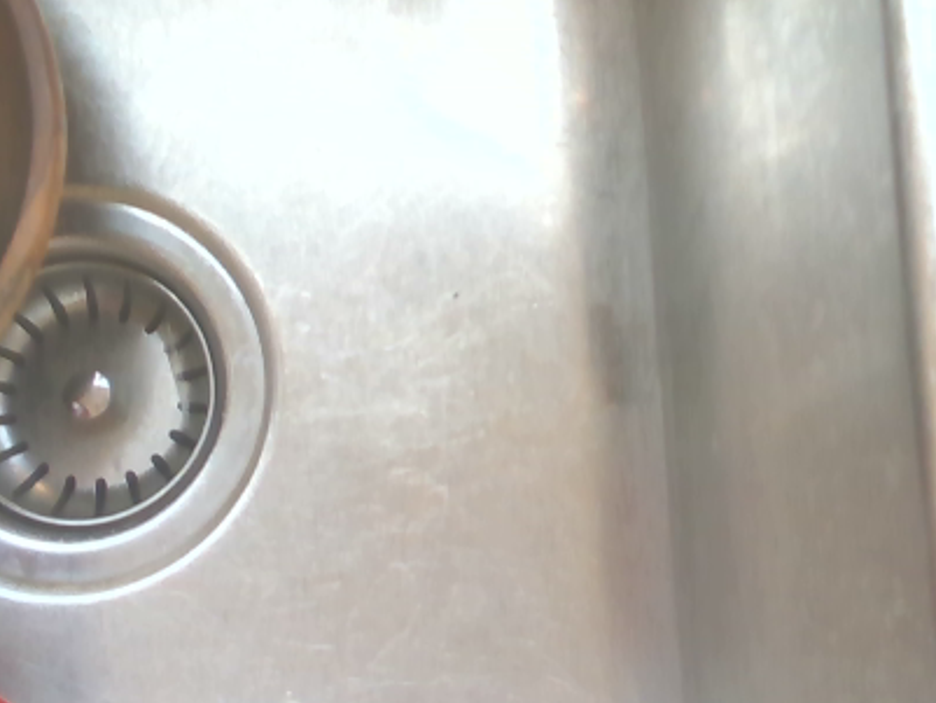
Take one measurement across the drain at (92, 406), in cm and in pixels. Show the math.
Physical size ≈ 7.2 cm
Edges: (12, 509), (177, 298)
Size in the image = √((177 − 12)² + (509 − 298)²) = 268 px
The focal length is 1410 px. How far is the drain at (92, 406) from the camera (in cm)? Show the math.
Depth = focal length × physical size ÷ size in the image = 1410 × 7.2 ÷ 268 = 37.9 cm
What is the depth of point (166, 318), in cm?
38.9
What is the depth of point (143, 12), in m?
0.395
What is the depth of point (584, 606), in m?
0.381
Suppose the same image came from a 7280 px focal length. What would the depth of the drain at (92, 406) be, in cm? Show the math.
Depth = focal length × physical size ÷ size in the image = 7280 × 7.2 ÷ 268 = 195.6 cm
